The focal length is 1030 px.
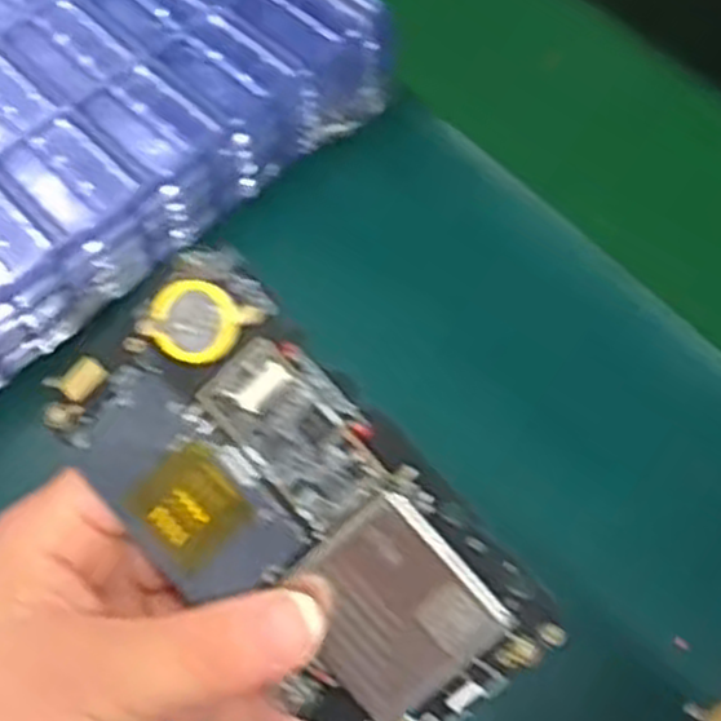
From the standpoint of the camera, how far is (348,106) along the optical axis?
19.37 inches

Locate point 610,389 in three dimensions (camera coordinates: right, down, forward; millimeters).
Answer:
(100, 10, 436)

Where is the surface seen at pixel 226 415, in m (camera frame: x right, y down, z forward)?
(-0.034, 0.013, 0.257)

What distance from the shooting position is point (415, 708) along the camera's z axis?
261 millimetres

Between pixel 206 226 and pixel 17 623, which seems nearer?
pixel 17 623

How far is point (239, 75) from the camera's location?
480mm

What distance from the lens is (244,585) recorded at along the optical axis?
257 mm

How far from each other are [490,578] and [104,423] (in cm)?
10.1

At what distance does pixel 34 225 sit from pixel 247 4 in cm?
16.4

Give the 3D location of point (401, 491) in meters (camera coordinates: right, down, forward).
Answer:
(0.009, 0.031, 0.255)

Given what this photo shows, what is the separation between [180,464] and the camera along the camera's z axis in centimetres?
25.8

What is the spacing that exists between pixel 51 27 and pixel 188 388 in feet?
1.037

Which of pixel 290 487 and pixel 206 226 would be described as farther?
pixel 206 226

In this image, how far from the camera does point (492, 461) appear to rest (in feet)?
1.425

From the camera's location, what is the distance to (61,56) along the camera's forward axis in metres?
0.487

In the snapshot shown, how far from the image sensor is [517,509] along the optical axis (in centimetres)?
42.6

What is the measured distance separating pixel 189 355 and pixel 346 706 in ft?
0.304

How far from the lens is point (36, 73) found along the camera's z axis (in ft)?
1.566

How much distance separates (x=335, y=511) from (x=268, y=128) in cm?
25.5

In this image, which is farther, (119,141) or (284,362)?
(119,141)

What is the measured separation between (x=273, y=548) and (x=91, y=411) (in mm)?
57
